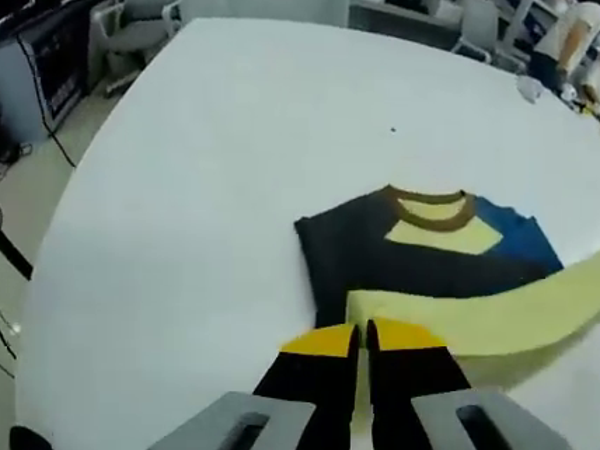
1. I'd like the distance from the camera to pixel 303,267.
~29.3 centimetres
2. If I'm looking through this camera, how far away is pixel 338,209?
~33.4 centimetres
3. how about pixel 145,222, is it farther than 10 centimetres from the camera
yep
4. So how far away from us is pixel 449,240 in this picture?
~32.4 centimetres
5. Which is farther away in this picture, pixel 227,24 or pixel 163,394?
pixel 227,24
